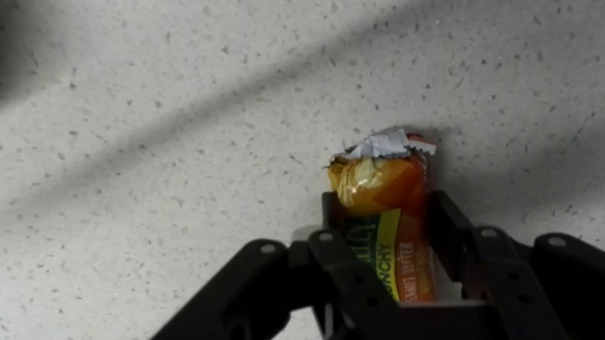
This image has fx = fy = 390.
### How long would a straight line from the surface at 122,53 to the snack bar at 377,187 be, in mm? Roughly is fine.
It's about 112 millimetres.

### i need the depth for the snack bar at 377,187
I need it in mm. Roughly is fine.
Roughly 154 millimetres from the viewpoint.

### Now find how far the surface at 194,156 is from the surface at 113,116. I need it in mm. Roughly is fine.
About 36 millimetres apart.

### What's the depth to the surface at 122,53, in mm? Roughly is fine.
About 153 millimetres.

### Quick check: how far is the surface at 573,56 from the surface at 194,58, in mm? Roughly is fine.
Looks like 150 millimetres.

